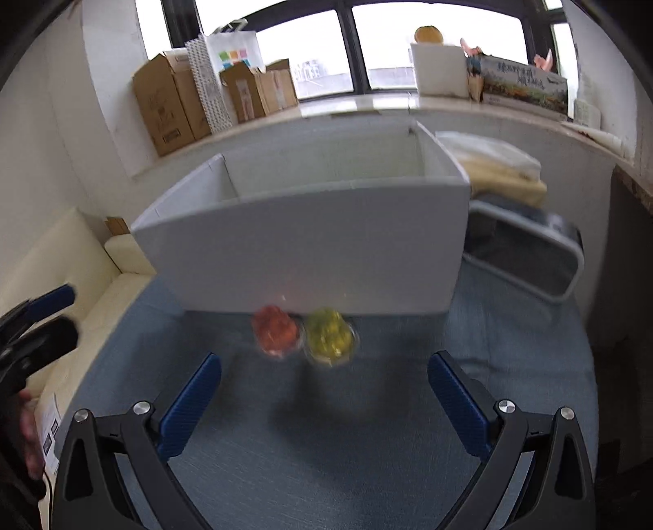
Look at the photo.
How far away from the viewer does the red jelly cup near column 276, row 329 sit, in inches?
7.7 inches
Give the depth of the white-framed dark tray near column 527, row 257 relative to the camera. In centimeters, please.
21.2 centimeters
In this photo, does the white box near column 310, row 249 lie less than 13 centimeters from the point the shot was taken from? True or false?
false
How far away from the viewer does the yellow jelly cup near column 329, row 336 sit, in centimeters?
17.9 centimeters
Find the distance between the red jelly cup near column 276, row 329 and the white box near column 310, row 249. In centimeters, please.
7.0 centimeters
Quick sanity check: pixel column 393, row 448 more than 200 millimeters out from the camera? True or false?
false
